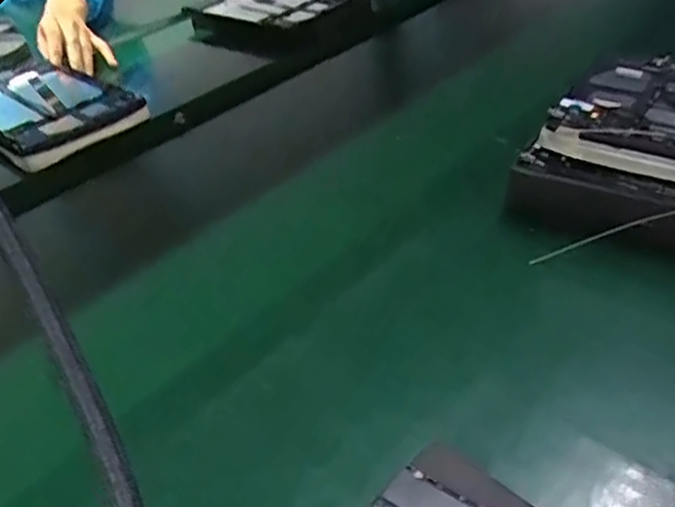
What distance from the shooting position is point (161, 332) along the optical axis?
0.989 metres

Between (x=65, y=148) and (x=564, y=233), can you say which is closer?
(x=564, y=233)

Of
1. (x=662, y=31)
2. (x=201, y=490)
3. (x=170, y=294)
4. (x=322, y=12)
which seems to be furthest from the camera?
(x=170, y=294)

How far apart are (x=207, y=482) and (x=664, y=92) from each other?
16.71 inches

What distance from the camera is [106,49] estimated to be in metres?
0.859

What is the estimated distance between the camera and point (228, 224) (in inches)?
38.71

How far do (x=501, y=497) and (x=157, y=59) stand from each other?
1002mm

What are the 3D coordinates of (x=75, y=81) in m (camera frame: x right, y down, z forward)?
(-0.324, -0.212, 0.774)

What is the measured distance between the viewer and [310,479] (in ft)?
1.120

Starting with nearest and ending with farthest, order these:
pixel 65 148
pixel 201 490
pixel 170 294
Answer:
pixel 201 490, pixel 65 148, pixel 170 294

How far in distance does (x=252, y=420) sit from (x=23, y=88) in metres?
0.604

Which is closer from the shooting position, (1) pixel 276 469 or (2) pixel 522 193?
(1) pixel 276 469

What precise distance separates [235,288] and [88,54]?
37.7 centimetres

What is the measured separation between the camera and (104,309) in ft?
3.410

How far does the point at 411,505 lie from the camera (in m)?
0.300

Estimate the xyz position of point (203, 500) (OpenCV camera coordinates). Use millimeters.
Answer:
(-73, 135, 338)

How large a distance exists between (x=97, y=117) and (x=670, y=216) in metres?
0.571

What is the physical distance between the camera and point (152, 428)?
0.361 meters

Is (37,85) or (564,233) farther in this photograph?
(37,85)

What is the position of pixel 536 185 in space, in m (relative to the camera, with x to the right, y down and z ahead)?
(0.148, -0.051, 0.475)

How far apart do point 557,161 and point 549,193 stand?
0.96 inches

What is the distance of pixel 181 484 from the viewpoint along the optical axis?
0.344 m

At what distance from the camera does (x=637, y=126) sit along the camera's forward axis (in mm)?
445
